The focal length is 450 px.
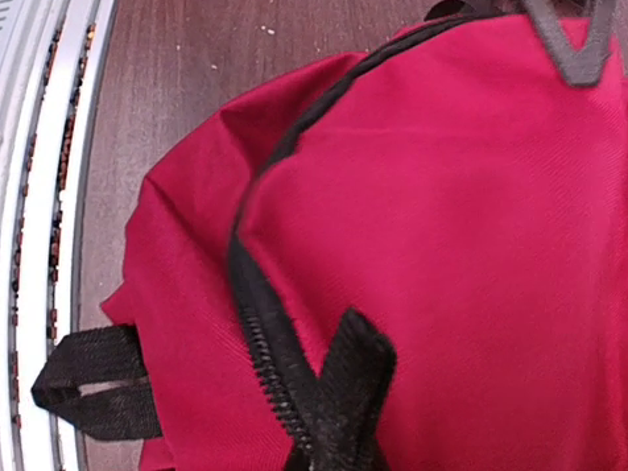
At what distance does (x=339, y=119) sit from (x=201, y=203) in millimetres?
73

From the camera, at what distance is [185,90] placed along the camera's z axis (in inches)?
11.35

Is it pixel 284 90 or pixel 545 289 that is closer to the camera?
pixel 545 289

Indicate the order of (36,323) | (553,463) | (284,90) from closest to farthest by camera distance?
(553,463) < (284,90) < (36,323)

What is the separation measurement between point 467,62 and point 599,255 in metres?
0.091

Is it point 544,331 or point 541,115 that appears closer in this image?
point 544,331

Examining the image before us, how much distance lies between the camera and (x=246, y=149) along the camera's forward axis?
199mm

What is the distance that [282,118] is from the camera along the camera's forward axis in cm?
20.7

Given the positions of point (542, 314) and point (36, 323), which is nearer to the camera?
point (542, 314)

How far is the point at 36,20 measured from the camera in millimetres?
288

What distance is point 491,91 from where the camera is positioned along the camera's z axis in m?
0.158

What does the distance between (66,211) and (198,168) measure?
12.5 centimetres

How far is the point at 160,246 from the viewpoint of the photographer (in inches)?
7.40

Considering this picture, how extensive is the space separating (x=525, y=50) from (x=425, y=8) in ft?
0.671

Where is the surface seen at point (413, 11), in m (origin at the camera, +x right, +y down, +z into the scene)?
(0.080, -0.181, 0.326)

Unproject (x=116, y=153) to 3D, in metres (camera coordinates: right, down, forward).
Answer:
(-0.131, -0.052, 0.273)

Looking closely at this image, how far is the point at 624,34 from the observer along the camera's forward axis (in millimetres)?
358

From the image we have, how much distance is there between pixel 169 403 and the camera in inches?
5.92

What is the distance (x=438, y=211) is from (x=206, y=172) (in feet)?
0.353

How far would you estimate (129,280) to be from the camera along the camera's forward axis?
0.626 ft

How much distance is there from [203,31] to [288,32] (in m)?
0.063

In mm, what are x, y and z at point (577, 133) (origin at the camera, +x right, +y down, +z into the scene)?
(99, -37, 146)

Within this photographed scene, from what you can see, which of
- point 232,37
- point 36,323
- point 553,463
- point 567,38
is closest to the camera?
point 553,463
